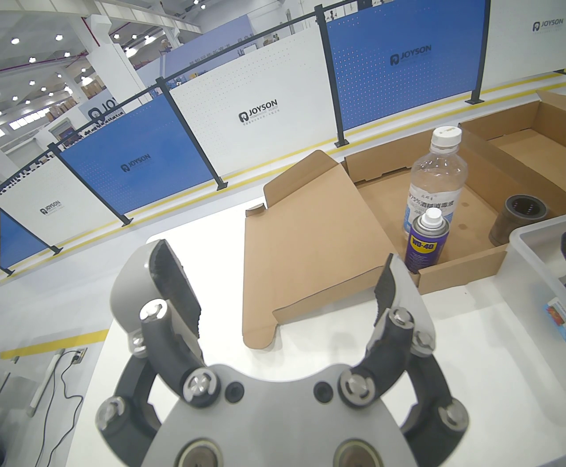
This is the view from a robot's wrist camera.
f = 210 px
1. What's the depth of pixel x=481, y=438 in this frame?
0.188 metres
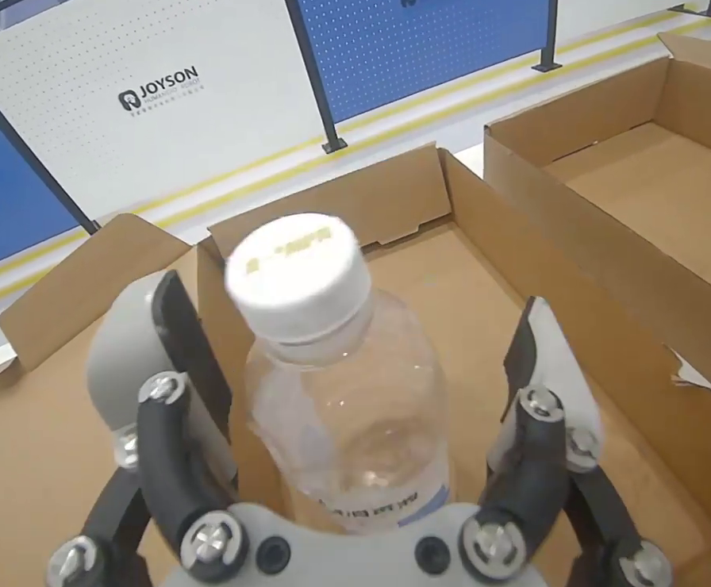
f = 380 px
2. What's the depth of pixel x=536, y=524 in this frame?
0.068 metres
